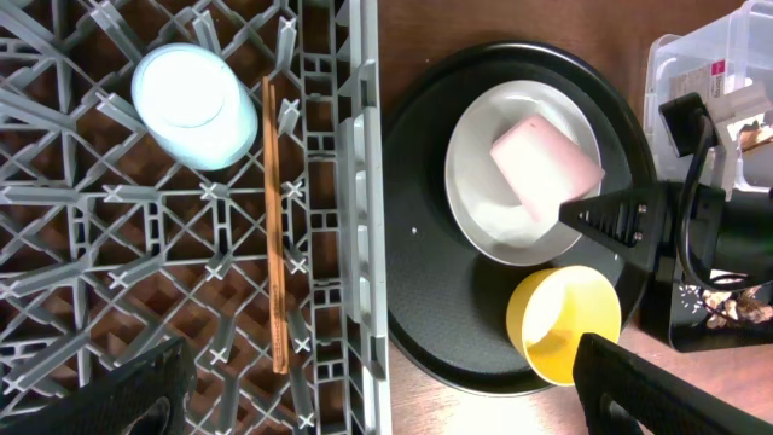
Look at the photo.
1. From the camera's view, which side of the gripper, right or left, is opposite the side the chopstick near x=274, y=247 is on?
right
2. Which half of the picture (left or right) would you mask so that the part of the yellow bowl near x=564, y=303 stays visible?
left
